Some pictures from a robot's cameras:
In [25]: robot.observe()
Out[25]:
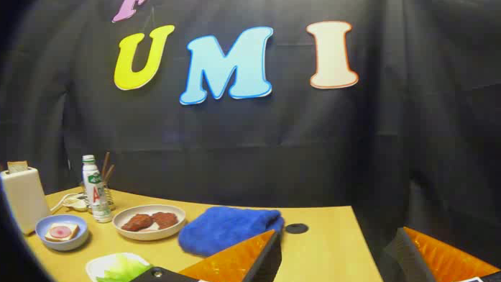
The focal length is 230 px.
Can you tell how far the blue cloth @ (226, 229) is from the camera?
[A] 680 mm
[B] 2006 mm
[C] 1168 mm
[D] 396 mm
[D]
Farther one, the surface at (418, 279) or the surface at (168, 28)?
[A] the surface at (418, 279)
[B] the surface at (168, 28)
[B]
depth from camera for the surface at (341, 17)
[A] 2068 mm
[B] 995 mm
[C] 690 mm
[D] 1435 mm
[C]
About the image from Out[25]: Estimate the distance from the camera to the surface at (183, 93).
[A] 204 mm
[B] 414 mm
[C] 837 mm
[C]
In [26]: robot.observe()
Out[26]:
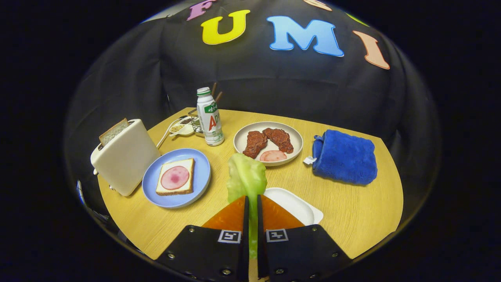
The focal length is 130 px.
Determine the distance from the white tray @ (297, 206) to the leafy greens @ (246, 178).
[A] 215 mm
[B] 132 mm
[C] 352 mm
[B]
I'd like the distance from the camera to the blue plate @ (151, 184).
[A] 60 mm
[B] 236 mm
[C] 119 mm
[B]
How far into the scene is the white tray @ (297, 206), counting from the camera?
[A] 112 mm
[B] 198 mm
[B]
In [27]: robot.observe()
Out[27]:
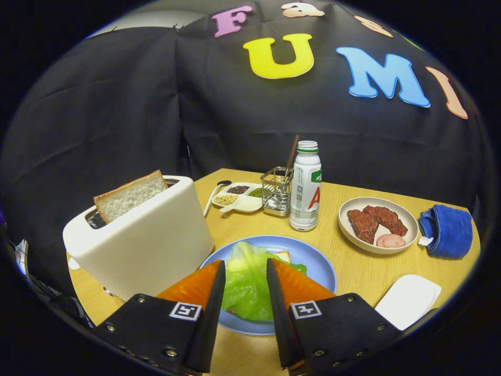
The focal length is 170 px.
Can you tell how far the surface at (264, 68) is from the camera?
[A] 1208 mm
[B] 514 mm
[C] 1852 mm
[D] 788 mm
[B]
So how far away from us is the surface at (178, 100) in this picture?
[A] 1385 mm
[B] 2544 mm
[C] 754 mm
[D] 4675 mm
[C]
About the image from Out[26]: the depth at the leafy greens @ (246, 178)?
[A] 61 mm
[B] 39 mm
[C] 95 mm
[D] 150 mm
[D]
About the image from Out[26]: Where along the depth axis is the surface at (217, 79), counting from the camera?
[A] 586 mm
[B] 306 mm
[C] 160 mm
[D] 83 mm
[A]
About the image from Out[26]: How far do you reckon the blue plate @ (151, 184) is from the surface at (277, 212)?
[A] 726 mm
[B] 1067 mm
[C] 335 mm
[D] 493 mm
[C]
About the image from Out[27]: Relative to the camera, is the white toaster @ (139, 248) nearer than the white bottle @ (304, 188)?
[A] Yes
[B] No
[A]
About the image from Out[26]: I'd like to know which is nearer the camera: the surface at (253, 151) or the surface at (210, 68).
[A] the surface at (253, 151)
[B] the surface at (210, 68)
[A]
